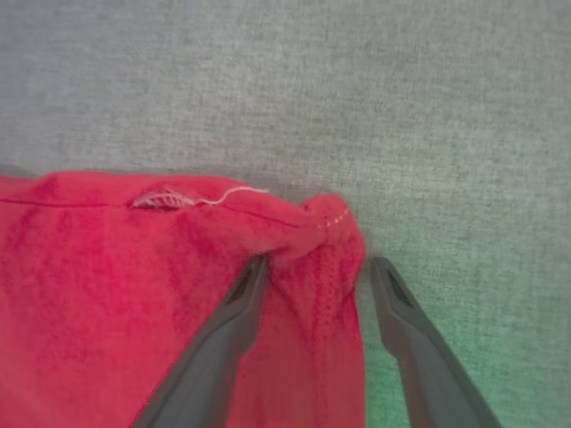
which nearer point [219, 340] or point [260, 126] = Point [219, 340]
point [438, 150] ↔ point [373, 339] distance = 67 millimetres
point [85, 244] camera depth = 109 millimetres
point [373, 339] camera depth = 93 millimetres
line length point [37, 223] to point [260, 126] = 88 millimetres
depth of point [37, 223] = 113 millimetres
